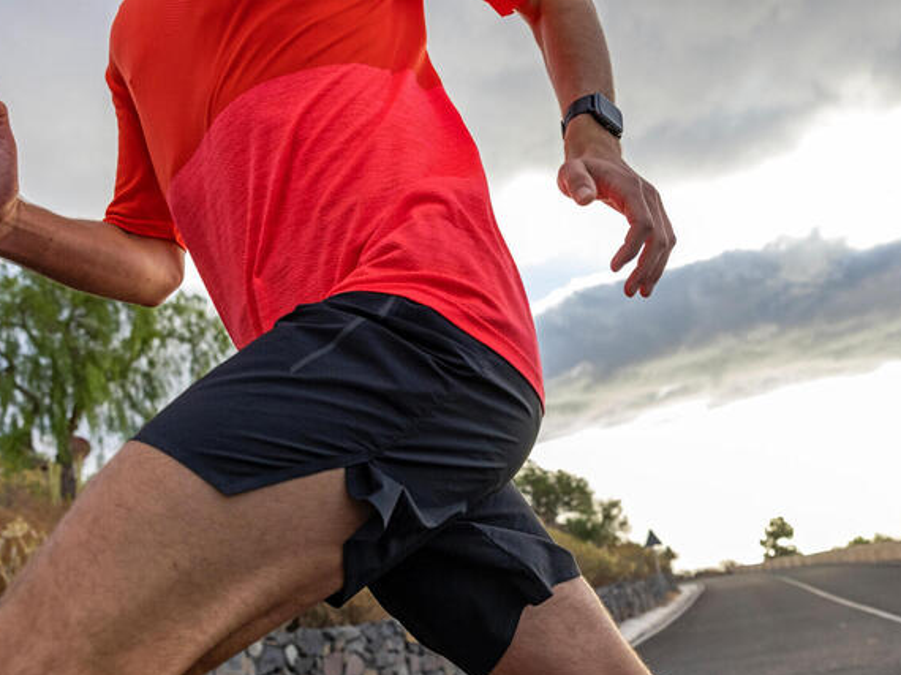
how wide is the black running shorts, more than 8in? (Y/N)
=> Y.
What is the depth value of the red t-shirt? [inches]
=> The camera sees the red t-shirt at a depth of 46.1in.
